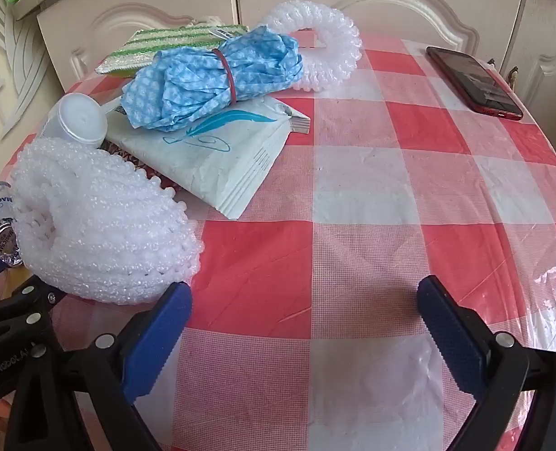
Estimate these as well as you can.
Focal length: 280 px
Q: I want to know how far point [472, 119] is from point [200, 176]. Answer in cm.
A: My estimate is 21.3 centimeters.
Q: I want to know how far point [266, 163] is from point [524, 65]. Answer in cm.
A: My estimate is 47.1 centimeters.
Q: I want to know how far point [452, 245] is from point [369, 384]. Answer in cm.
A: My estimate is 8.1 centimeters.
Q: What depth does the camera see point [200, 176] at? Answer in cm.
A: About 12.2 centimeters from the camera.
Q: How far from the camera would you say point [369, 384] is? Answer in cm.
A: Looks like 9.5 centimeters.
